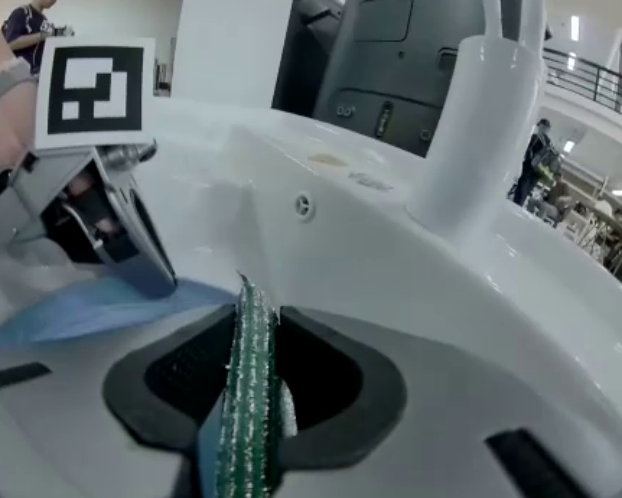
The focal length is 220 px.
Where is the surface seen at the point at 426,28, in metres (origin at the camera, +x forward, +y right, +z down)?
(0.307, 0.284, -0.440)

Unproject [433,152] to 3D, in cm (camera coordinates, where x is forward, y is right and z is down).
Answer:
(12.0, 7.7, -5.4)

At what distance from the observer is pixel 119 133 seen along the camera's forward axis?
6.9cm

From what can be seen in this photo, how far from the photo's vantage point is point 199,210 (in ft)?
0.768

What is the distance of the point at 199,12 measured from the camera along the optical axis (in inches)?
11.37

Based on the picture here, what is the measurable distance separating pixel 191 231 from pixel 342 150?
21.1cm

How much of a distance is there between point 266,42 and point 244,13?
0.297 feet

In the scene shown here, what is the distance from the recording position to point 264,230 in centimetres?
23.4

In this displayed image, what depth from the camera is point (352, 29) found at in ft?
1.348

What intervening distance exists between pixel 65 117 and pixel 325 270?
191 millimetres

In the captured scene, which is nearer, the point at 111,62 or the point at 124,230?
the point at 111,62

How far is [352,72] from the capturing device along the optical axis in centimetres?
46.1

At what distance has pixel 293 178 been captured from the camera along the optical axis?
199mm

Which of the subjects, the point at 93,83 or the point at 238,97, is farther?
the point at 238,97

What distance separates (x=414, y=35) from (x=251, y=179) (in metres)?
0.491

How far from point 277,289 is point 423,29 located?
1.903 feet

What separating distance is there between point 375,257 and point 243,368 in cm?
9.9

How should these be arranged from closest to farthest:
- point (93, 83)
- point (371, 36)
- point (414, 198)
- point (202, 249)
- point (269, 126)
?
1. point (93, 83)
2. point (414, 198)
3. point (202, 249)
4. point (269, 126)
5. point (371, 36)

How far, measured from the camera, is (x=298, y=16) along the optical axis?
535 mm

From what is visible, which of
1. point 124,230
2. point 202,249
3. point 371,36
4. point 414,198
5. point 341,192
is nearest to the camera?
point 124,230

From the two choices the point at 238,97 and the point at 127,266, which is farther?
the point at 238,97

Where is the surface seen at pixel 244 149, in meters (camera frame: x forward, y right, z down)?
(0.268, -0.089, -0.137)

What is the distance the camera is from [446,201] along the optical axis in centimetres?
11.7
